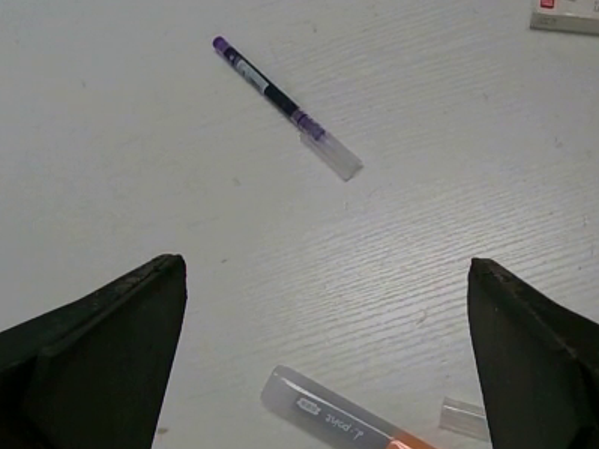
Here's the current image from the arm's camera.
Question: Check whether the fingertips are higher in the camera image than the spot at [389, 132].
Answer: No.

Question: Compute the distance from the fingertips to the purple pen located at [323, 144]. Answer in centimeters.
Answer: 23.2cm.

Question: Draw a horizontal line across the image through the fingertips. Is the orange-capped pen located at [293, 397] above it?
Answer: No.

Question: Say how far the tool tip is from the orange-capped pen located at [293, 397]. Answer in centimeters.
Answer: 19.8cm.

